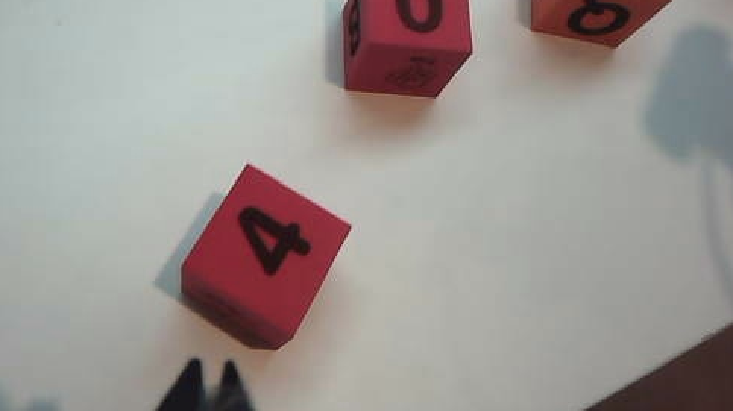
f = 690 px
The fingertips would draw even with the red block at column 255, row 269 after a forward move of 13.9 cm.
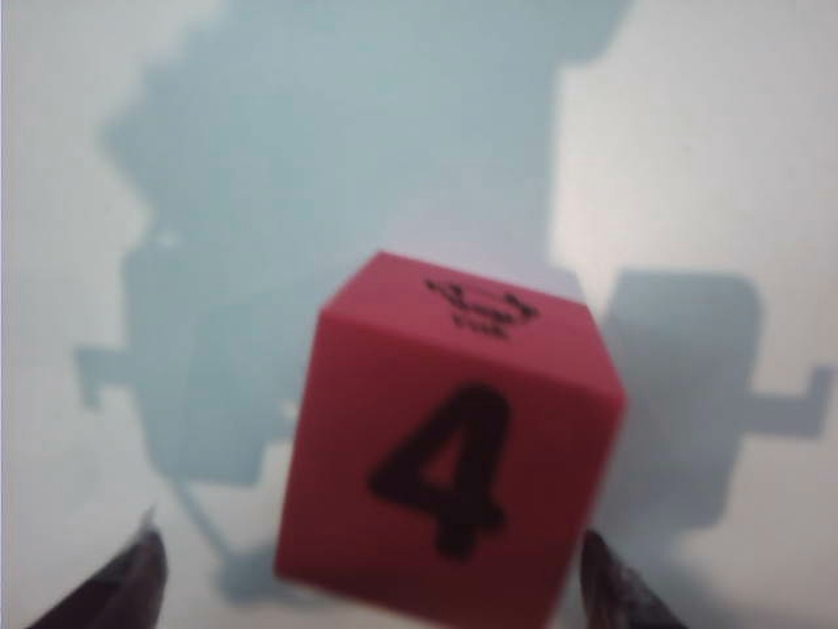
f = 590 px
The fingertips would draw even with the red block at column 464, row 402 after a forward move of 1.4 cm.
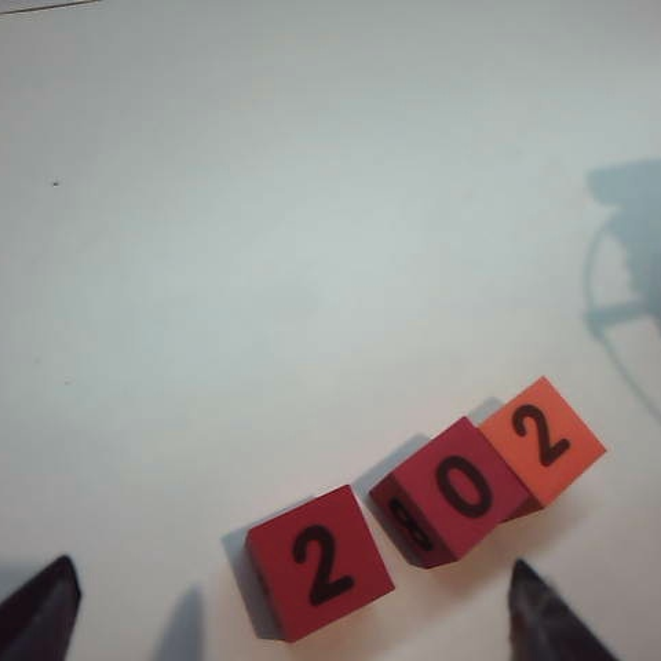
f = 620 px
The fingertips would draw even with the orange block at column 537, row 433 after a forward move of 18.9 cm.
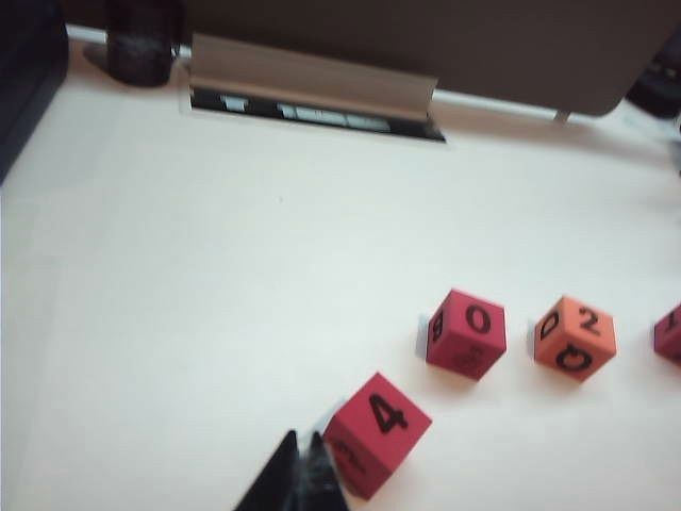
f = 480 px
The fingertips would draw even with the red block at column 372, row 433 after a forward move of 15.2 cm.
